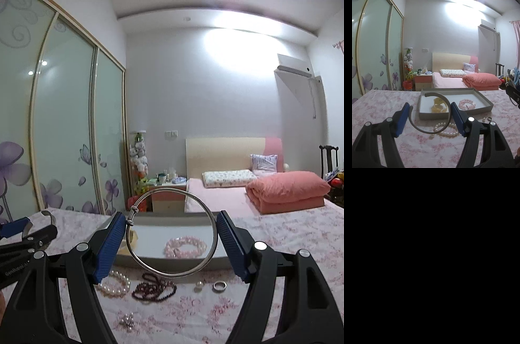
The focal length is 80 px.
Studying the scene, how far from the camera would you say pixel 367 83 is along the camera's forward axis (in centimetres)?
75.0

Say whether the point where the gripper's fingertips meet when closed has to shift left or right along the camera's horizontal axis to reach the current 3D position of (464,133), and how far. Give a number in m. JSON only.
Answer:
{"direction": "right", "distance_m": 0.037}

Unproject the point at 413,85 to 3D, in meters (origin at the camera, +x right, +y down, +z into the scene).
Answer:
(-0.622, 0.030, 2.138)

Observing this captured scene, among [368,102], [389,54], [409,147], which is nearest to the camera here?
[409,147]

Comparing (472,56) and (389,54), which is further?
(472,56)

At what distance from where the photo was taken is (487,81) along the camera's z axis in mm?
1157

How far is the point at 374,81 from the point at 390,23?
1.25 metres

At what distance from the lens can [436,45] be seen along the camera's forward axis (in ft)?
6.79

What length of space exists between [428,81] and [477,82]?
3.993ft

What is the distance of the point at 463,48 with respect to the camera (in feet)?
7.06

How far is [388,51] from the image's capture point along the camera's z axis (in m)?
1.27

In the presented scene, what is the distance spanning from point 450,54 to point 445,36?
0.56 metres

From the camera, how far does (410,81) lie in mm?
2046

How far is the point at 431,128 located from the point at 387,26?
1.74 metres

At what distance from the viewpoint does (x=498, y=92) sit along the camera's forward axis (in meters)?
0.47

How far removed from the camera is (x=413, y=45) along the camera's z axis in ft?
6.58

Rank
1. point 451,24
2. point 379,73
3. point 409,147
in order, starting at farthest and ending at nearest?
point 451,24, point 379,73, point 409,147

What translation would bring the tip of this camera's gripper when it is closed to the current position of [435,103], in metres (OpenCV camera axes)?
(0.007, 0.043, 0.188)

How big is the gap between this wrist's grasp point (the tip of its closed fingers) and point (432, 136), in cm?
13.3

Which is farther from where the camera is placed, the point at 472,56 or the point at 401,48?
the point at 472,56

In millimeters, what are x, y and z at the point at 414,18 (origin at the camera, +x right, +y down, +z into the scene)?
(-587, -1960, 1718)

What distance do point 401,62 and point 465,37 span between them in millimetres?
2082

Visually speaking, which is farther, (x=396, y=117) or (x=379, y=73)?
(x=379, y=73)

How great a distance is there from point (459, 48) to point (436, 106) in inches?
90.37

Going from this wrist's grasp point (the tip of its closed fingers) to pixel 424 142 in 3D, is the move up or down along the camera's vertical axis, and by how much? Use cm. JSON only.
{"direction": "down", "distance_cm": 12.4}

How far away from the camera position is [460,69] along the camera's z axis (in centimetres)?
225.5

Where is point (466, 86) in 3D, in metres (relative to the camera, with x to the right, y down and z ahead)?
(0.580, 0.037, 1.422)
